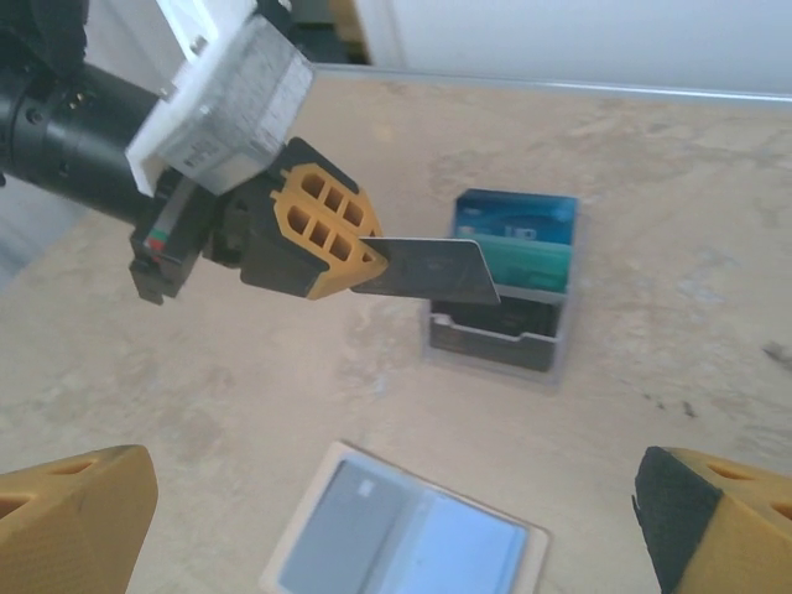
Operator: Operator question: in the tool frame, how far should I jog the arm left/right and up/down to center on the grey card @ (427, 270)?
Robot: The in-plane displacement from the gripper axis to the grey card @ (427, 270) amounts to 0.014 m to the right and 0.022 m down.
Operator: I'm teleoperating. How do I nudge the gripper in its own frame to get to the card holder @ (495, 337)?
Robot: Go 0.069 m to the right, 0.110 m down and 0.227 m forward.
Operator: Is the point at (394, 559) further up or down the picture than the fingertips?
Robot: In the picture, the point at (394, 559) appears further down.
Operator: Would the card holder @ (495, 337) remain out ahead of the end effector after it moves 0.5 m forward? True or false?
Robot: false
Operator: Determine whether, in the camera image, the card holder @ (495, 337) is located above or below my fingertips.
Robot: The card holder @ (495, 337) appears above the fingertips in the camera image.
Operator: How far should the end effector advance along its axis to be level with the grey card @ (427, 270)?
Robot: About 0.144 m along the axis.
